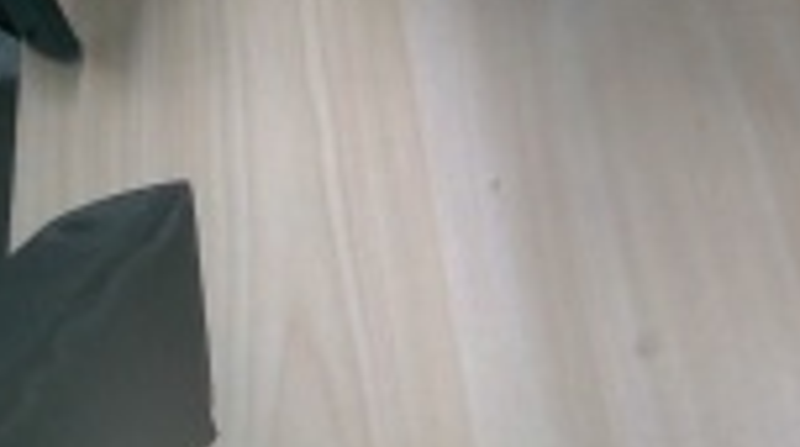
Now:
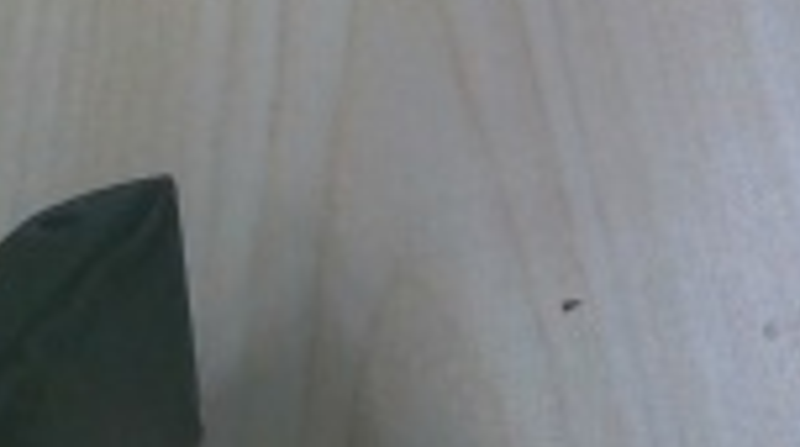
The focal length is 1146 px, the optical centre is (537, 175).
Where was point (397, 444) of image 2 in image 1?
out of view
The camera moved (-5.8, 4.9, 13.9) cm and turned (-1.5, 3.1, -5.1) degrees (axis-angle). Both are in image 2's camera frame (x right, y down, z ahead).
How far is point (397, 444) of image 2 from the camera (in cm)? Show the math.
Same point in image 1: out of view, so can't triangulate
Depth by eye ≈ 10.0 cm
